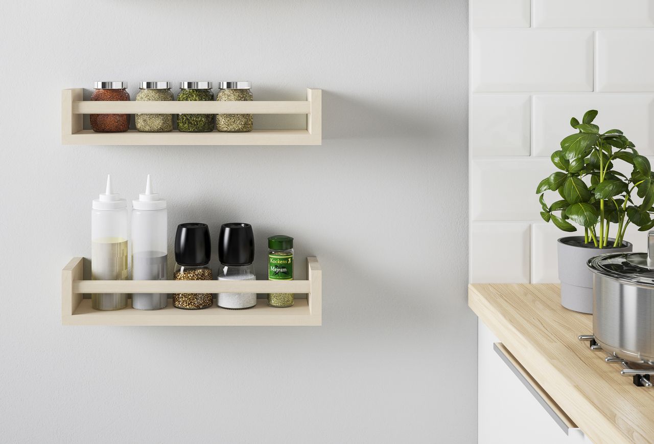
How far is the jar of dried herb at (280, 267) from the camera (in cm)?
145.9
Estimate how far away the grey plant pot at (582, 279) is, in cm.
128.8
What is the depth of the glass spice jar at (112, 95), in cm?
142.5
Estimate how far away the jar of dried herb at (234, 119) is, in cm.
142.0
